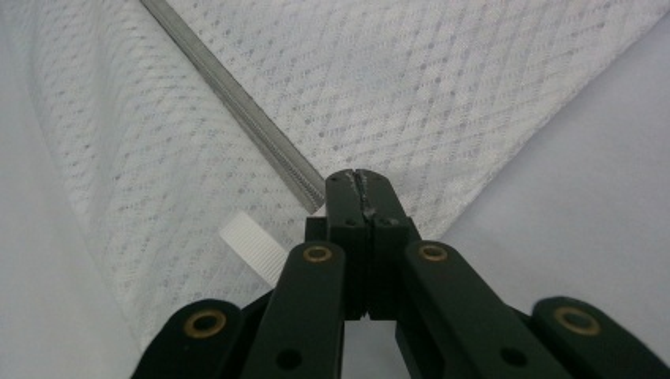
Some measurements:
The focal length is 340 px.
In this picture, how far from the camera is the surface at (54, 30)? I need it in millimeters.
In this image, the depth of the surface at (54, 30) is roughly 176mm.

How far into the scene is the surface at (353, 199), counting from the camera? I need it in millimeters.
The picture puts the surface at (353, 199) at a depth of 84mm.

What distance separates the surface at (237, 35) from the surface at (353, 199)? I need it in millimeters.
Going straight from the surface at (237, 35) to the surface at (353, 199) covers 108mm.

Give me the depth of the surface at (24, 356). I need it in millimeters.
From where the picture was taken, the surface at (24, 356) is about 118mm away.

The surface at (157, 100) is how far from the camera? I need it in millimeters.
The scene depth at the surface at (157, 100) is 137mm.

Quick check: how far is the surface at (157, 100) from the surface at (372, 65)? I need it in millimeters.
In the real scene, the surface at (157, 100) and the surface at (372, 65) are separated by 87mm, point to point.

